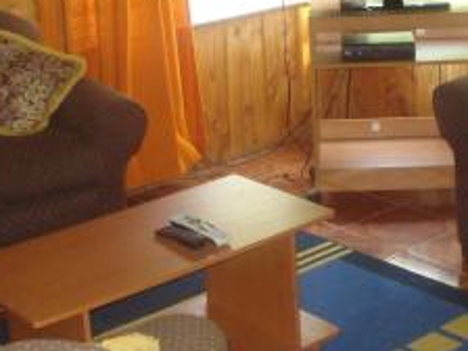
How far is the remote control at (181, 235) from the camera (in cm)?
361.3
